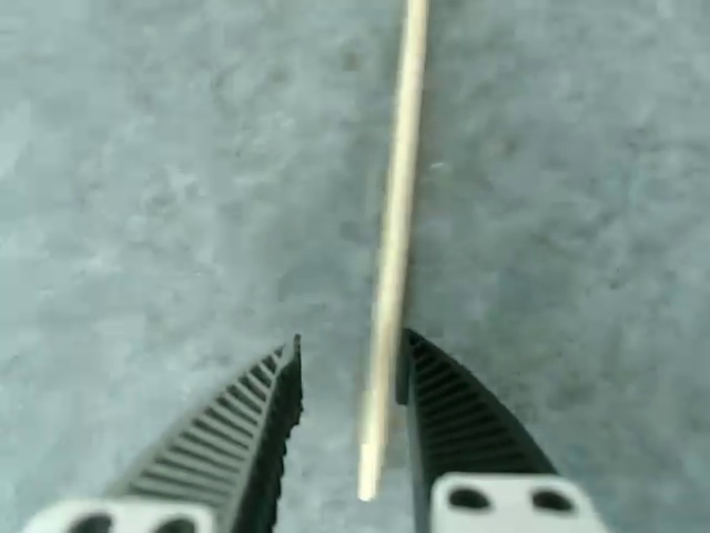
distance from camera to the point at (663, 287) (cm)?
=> 11.5
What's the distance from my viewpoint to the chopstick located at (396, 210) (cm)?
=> 12.0
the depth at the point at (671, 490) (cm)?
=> 12.2
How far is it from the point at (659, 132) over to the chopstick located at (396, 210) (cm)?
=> 5.9
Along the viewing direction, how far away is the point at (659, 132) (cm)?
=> 11.0
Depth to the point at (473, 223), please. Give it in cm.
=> 11.8
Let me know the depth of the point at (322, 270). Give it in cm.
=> 12.8
